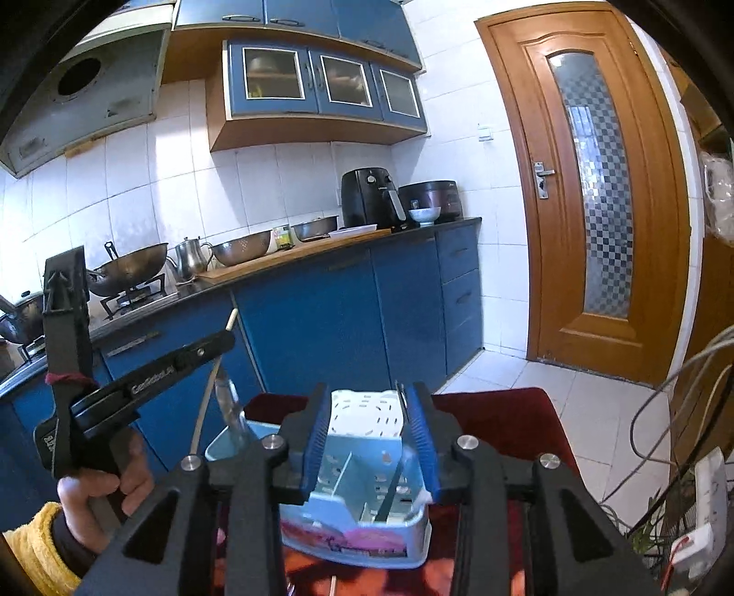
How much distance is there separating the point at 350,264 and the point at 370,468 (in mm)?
716

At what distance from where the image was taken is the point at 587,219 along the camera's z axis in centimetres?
93.0

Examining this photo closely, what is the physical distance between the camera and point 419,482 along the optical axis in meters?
0.19

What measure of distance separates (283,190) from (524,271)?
1.26m

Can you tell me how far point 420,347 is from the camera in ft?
3.91

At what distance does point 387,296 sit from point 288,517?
2.849 feet

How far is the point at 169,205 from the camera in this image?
85.4 cm

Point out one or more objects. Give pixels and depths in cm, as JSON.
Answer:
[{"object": "cabinets", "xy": [348, 312], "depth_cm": 90.2}, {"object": "mat", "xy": [495, 422], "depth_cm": 36.9}]

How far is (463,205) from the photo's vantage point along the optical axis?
1397 mm

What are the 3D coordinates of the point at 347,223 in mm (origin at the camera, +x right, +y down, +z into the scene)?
(-96, -438, 1238)

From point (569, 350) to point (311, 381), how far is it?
50.35 inches

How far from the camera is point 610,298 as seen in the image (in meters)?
0.96

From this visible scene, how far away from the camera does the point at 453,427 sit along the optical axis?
0.285ft

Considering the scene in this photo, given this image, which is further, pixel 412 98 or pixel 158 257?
pixel 412 98

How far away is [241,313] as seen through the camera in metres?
0.67

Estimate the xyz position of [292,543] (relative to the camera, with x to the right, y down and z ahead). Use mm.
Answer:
(-79, 236, 219)

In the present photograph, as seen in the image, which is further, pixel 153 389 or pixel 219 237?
pixel 219 237

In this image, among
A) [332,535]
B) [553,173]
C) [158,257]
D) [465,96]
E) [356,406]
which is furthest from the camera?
[465,96]
